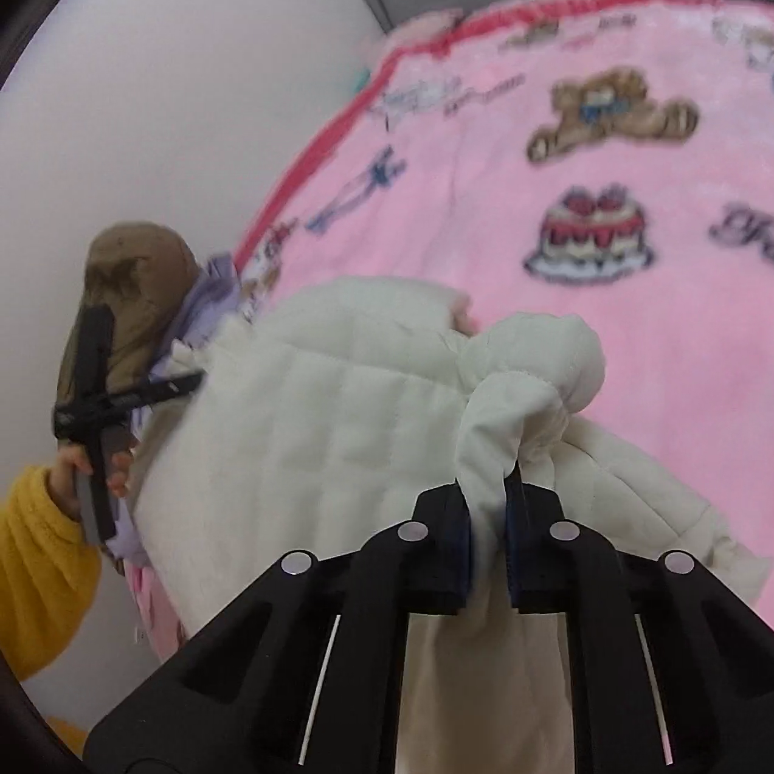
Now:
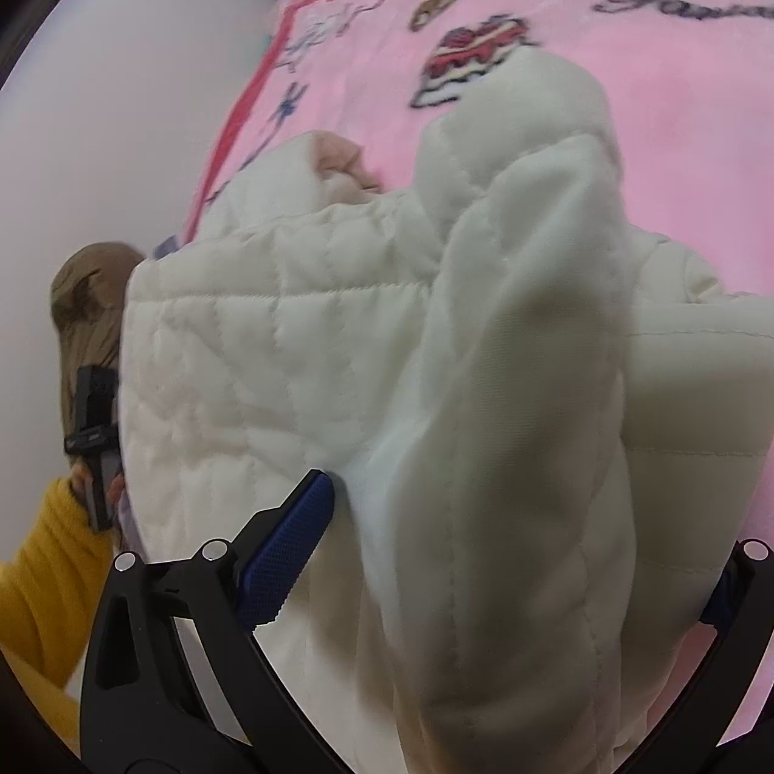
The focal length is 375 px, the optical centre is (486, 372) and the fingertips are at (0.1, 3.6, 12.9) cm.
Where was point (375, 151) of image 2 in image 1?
[477, 297]
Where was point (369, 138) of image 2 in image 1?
[473, 276]
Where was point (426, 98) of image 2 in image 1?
[541, 265]
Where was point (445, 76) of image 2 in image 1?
[563, 248]
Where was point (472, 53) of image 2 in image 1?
[592, 233]
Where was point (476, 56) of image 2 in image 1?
[595, 239]
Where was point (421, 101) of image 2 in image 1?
[535, 265]
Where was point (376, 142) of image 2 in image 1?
[479, 285]
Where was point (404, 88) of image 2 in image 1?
[519, 238]
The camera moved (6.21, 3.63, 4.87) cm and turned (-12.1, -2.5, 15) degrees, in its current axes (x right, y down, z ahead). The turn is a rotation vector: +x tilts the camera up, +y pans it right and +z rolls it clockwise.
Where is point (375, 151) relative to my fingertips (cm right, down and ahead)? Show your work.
Match in image 1: (477, 297)
Lens distortion: too large to triangulate
Estimated depth ≈ 21.4 cm
Right of the camera ≈ -7.5 cm
Down from the camera ≈ -15.0 cm
From the fingertips = (right, down, depth) − fingertips = (-7.5, -15.0, 21.4) − (0.1, 3.6, 12.9) = (-7.6, -18.6, 8.5) cm
Between the fingers? no
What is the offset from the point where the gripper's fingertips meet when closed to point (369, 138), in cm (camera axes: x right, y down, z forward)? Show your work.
Match in image 1: (473, 276)
Lens distortion: too large to triangulate
Estimated depth ≈ 22.1 cm
Right of the camera ≈ -8.3 cm
Down from the camera ≈ -16.8 cm
From the fingertips = (right, down, depth) − fingertips = (-8.3, -16.8, 22.1) − (0.1, 3.6, 12.9) = (-8.4, -20.4, 9.2) cm
Between the fingers? no
